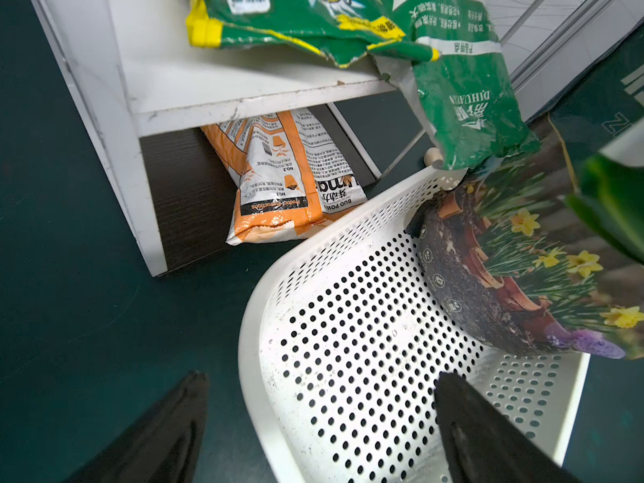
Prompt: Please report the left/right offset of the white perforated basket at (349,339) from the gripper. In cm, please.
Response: right by 2.7

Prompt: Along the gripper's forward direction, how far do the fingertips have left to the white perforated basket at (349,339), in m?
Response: 0.136

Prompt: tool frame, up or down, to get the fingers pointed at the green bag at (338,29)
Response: up

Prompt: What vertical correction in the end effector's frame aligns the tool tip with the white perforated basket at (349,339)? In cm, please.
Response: down by 12.2

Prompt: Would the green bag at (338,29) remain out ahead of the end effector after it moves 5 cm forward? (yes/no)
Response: Yes.

